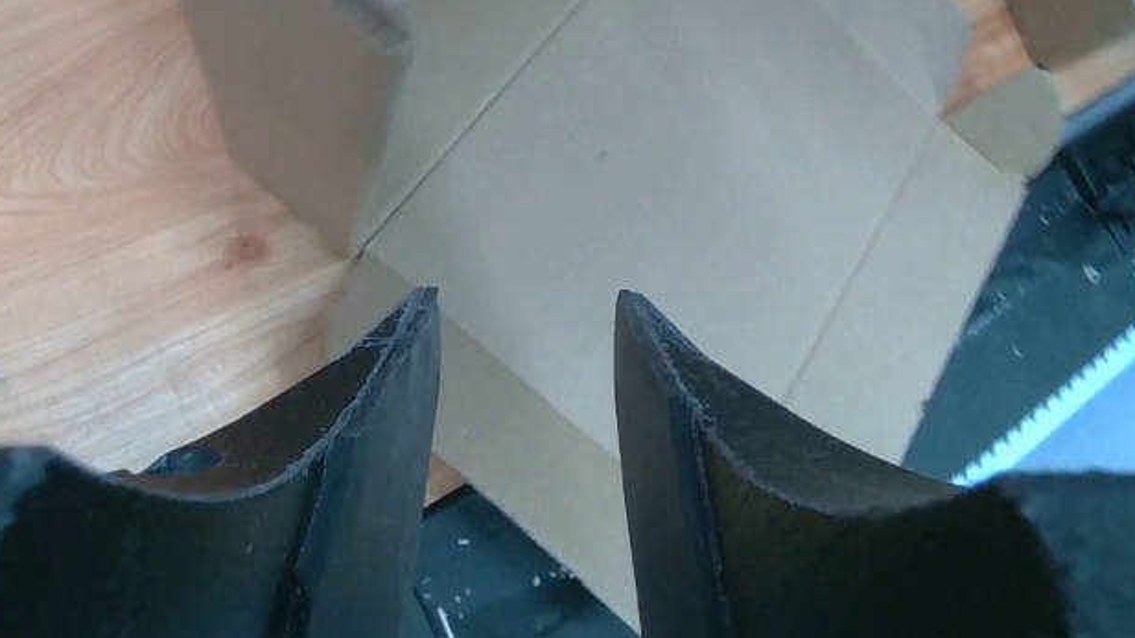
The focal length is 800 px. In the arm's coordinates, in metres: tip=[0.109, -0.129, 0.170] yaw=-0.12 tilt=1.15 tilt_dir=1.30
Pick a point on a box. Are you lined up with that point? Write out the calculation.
Box: pixel (647, 35)
Going straight down, the gripper lands at: (392, 351)
Error right in the picture ≈ 0.111 m
Error up in the picture ≈ 0.147 m
Picture right, in the arm's axes = (cos(yaw), sin(yaw)) = (cos(-0.12), sin(-0.12)) = (0.993, -0.120)
Picture up, in the arm's axes = (-sin(yaw), cos(yaw)) = (0.120, 0.993)
Move = error right × picture right + error up × picture up = 0.111 × (0.993, -0.120) + 0.147 × (0.120, 0.993) = (0.128, 0.133) m
Goal = tip + move = (0.109, -0.129) + (0.128, 0.133) = (0.237, 0.004) m
Distance to move = √(0.128² + 0.133²) = 0.185 m
Lined up (within 0.02 m)? 0.185 ≥ 0.02, so no
